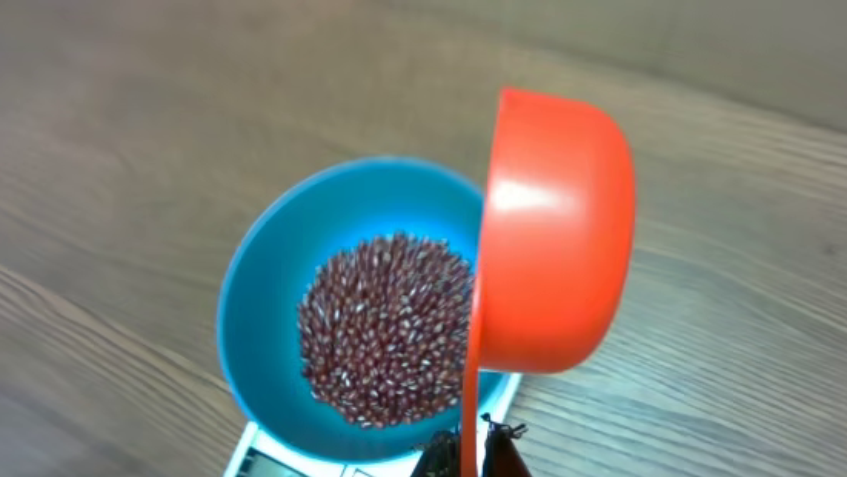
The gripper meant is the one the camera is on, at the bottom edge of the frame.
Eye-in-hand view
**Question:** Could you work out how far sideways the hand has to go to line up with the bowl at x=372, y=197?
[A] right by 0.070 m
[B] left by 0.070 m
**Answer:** B

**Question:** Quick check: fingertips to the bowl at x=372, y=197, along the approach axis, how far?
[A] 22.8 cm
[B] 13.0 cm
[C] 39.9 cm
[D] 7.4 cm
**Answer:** A

